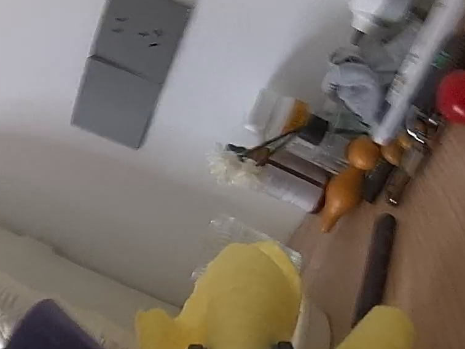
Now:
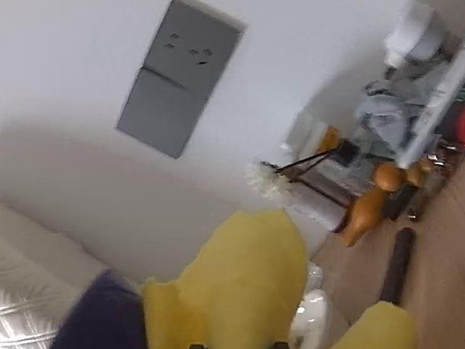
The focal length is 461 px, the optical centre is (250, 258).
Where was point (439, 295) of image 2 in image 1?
[424, 292]
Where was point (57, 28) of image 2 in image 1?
[0, 26]
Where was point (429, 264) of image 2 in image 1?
[412, 253]
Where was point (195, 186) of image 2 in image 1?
[161, 176]
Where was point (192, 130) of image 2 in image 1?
[151, 118]
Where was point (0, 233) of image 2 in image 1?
out of view
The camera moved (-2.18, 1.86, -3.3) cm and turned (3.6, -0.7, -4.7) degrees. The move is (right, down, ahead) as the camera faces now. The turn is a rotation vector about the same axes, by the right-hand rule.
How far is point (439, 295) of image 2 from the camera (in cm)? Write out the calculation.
Match in image 1: (424, 292)
Lens distortion: too large to triangulate
Estimated depth ≈ 27.7 cm
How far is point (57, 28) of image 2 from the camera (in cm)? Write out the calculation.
Match in image 1: (0, 26)
Lens distortion: too large to triangulate
Estimated depth ≈ 45.4 cm
